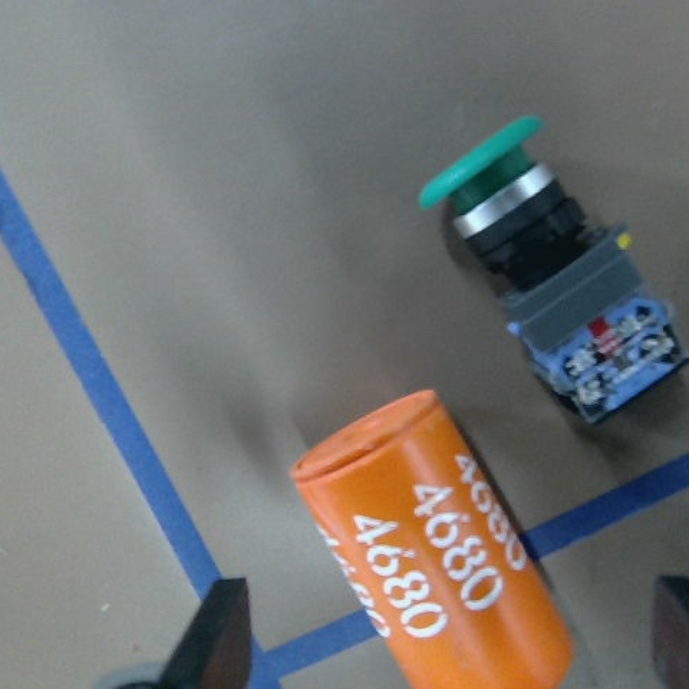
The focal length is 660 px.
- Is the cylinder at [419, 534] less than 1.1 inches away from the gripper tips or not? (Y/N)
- Y
